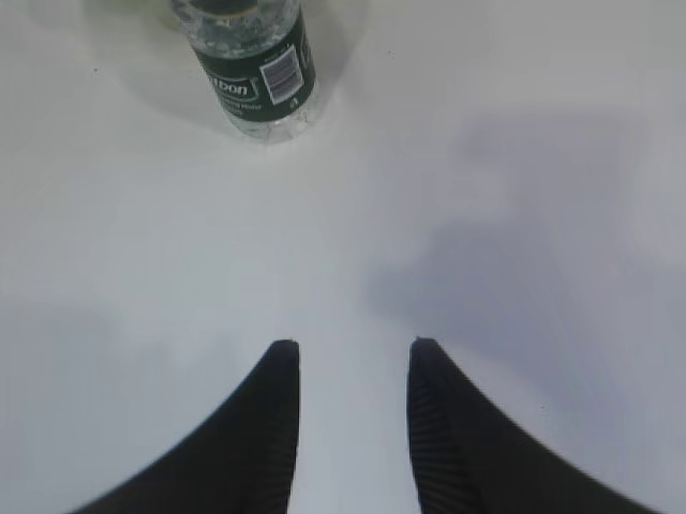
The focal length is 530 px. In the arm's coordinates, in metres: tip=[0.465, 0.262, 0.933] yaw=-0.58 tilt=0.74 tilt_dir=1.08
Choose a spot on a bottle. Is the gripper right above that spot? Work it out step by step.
Bottle: pixel (251, 45)
Going straight down, the gripper lands at: (374, 414)
Offset right in the image ≈ -0.053 m
Offset up in the image ≈ 0.157 m
Image right, in the arm's axes = (cos(yaw), sin(yaw)) = (cos(-0.58), sin(-0.58)) = (0.836, -0.548)
Image up, in the arm's axes = (-sin(yaw), cos(yaw)) = (0.548, 0.836)
Move = offset right * image right + offset up * image up = -0.053 * (0.836, -0.548) + 0.157 * (0.548, 0.836) = (0.042, 0.160) m
Goal = tip + move = (0.465, 0.262) + (0.042, 0.160) = (0.507, 0.422) m
Length of the move = sqrt(0.042^2 + 0.160^2) = 0.165 m
Lined up (within 0.02 m)? 0.165 >= 0.02, so no
